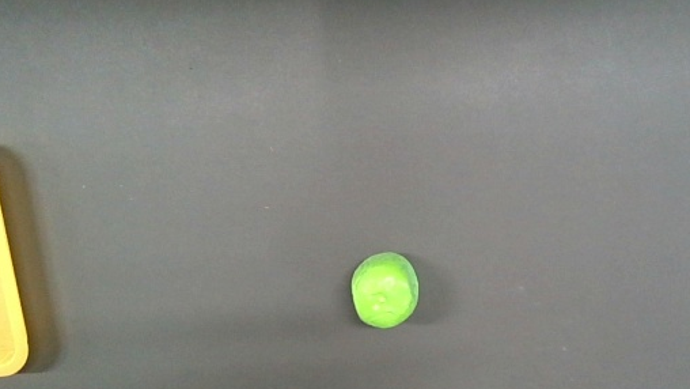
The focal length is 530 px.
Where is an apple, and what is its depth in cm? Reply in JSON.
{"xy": [383, 289], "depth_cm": 51.7}
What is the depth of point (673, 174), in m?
0.553
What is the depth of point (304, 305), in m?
0.596
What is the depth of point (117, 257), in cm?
59.4
